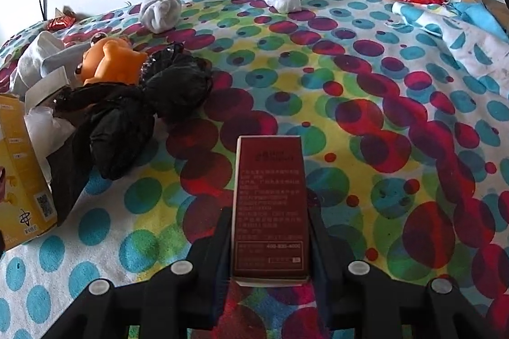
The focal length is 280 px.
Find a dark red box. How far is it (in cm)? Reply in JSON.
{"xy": [270, 240], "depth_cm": 9.5}
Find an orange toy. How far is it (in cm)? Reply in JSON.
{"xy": [109, 60], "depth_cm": 16.7}
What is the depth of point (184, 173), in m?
0.16
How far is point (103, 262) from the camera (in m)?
0.12
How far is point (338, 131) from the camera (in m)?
0.17
